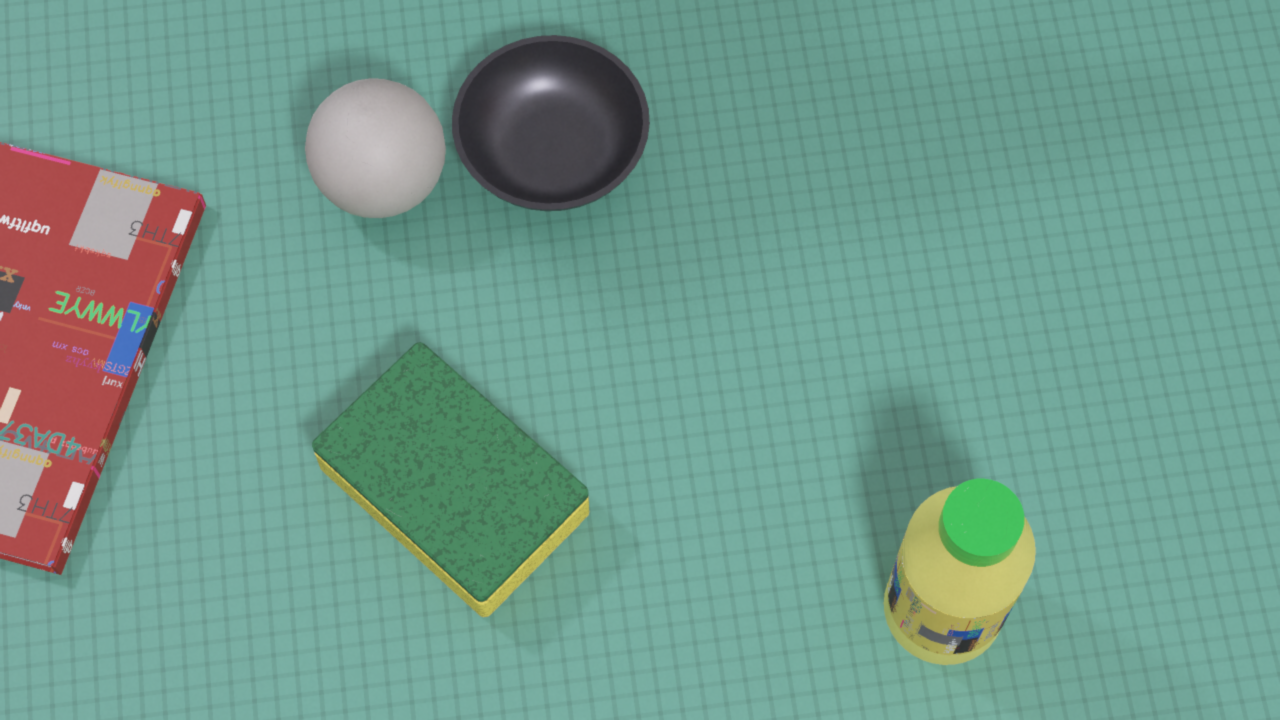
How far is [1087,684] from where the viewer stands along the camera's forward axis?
91.9cm

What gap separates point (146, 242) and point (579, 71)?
0.206 meters

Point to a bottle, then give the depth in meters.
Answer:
(959, 572), 0.838 meters

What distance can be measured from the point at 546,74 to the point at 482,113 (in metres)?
0.035

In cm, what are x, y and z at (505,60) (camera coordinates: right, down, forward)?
(-6.0, -13.4, 100.7)

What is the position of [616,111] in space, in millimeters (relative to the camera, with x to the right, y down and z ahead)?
(-11, -111, 1009)

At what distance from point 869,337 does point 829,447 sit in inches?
2.14

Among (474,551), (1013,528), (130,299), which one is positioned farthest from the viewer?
(130,299)

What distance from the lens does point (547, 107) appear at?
101.7cm

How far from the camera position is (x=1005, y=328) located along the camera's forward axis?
0.980 m

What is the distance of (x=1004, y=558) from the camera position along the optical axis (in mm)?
831

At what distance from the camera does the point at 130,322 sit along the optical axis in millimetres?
966

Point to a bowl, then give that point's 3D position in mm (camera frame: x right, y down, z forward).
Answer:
(550, 122), at (-40, -107, 1014)

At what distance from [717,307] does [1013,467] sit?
0.145 m

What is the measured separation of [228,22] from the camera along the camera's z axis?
3.405 feet

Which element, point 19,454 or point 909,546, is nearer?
point 909,546

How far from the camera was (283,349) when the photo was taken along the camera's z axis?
0.975m

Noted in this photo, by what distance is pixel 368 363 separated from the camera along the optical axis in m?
0.972

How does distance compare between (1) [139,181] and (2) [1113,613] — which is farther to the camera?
(1) [139,181]
